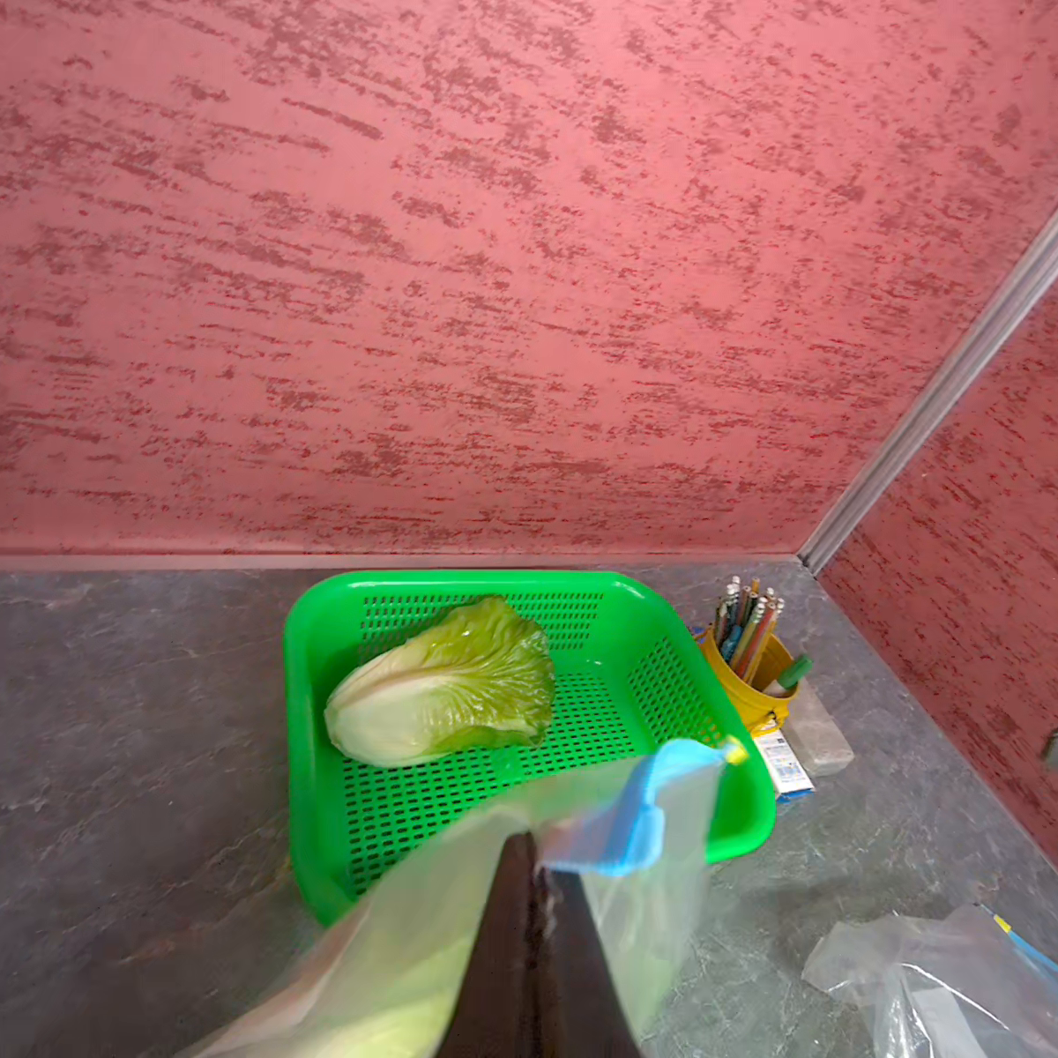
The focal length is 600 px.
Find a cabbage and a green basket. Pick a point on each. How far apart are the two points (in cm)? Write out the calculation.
Cabbage: pixel (463, 689), depth ~ 46.4 cm
Green basket: pixel (639, 692), depth ~ 61.6 cm
Difference in the image plane ~ 16.9 cm
Depth difference = 61.6 - 46.4 = 15.2 cm
Straight-line distance = sqrt(difference in the image plane**2 + depth difference**2) = sqrt(16.9**2 + 15.2**2) = 22.7 cm
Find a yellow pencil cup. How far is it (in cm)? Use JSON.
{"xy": [763, 711], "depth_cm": 55.2}
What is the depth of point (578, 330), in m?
0.58
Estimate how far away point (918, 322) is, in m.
0.76
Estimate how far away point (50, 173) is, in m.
0.38
